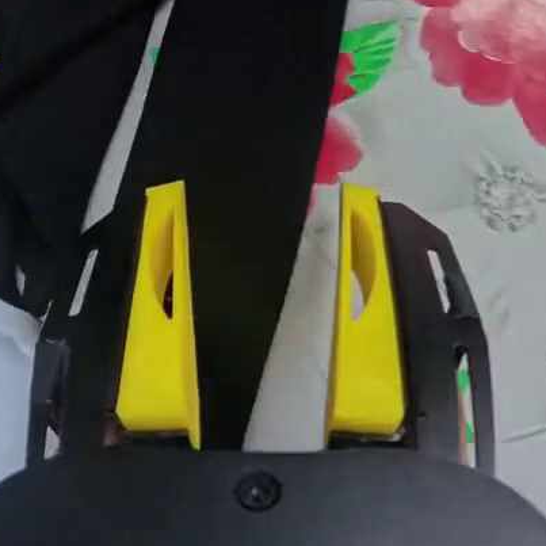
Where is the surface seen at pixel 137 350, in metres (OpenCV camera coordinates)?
(-0.026, 0.016, 0.073)

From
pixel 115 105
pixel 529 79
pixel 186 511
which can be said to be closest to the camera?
pixel 186 511

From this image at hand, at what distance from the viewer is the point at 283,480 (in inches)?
2.05

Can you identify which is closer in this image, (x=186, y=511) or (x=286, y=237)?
(x=186, y=511)

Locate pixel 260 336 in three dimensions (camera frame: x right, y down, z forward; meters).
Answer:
(-0.007, 0.037, 0.221)

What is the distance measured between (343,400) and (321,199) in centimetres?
16.2

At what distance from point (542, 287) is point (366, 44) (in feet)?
0.592

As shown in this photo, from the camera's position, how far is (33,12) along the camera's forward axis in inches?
10.51

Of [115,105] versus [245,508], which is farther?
[115,105]

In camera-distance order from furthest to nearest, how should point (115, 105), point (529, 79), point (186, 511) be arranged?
point (115, 105) → point (529, 79) → point (186, 511)

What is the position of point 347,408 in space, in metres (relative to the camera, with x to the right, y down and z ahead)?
(0.013, 0.024, 0.067)

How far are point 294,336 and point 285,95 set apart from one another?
0.475 ft

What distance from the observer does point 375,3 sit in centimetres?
20.6

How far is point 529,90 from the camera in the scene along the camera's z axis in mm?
186

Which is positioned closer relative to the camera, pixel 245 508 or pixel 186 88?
pixel 245 508

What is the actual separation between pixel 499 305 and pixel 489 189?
65 millimetres

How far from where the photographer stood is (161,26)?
0.246 m

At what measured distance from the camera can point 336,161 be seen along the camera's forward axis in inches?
8.44

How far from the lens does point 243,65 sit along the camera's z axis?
223mm

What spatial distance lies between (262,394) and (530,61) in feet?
0.857

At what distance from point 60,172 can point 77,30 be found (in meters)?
0.127

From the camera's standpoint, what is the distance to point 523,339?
0.191m

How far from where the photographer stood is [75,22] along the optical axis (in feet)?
0.823
